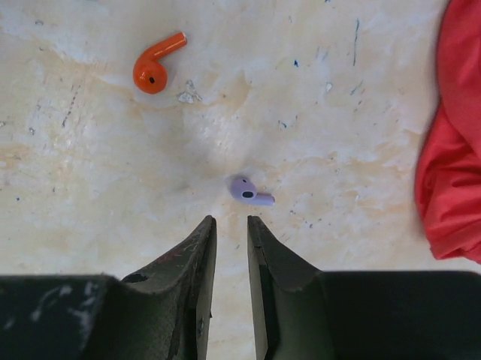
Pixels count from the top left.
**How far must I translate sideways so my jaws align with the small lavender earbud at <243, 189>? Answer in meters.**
Right by 0.005 m.

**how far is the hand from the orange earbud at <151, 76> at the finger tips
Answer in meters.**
Roughly 0.079 m.

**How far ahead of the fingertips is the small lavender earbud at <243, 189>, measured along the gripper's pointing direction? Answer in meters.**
Roughly 0.024 m.

